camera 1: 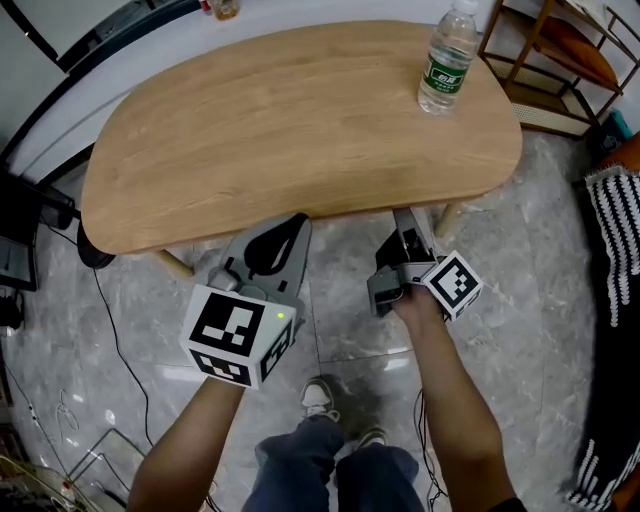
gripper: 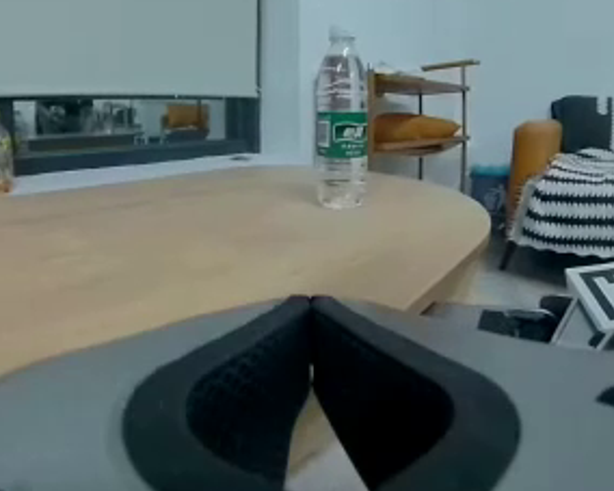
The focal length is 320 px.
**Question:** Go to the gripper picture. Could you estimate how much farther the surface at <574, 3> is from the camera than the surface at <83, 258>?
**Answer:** roughly 73.2 cm

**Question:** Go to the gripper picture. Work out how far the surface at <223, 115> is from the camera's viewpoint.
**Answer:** roughly 138.8 cm

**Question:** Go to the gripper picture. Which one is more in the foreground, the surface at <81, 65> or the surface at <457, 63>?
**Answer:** the surface at <81, 65>

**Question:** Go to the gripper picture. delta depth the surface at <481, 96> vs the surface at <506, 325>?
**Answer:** roughly 130.8 cm

